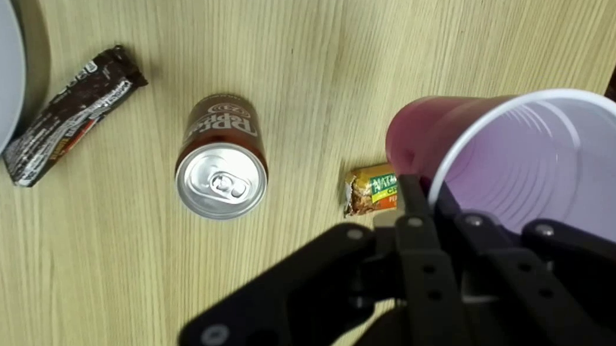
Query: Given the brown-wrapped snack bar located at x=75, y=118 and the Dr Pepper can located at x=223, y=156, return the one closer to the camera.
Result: Dr Pepper can
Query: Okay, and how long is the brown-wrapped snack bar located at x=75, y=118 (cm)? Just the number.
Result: 12.5
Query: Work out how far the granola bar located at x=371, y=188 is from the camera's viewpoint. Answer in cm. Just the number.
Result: 39.5
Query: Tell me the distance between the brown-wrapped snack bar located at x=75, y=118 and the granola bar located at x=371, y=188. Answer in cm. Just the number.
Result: 24.4
